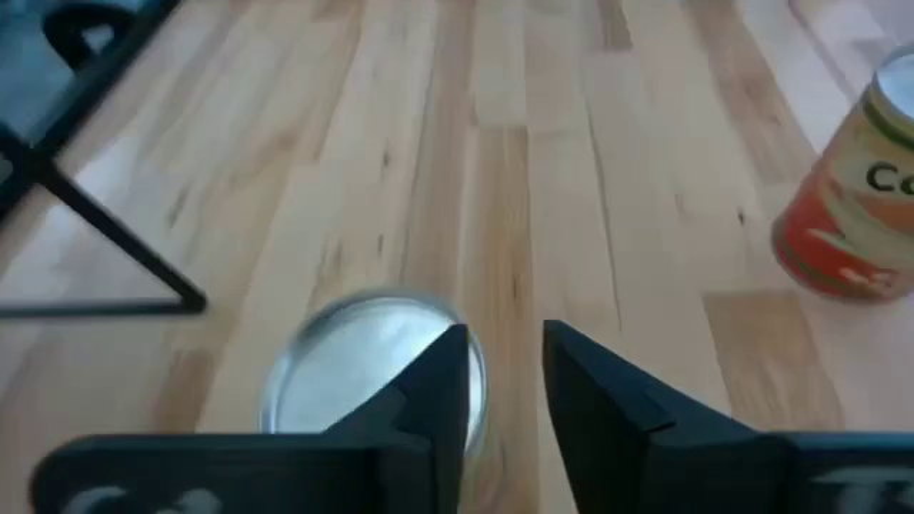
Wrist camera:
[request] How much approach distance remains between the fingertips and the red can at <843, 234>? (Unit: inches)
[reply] about 4.1 in
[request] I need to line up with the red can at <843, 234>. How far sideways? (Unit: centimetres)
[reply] right by 16.3 cm
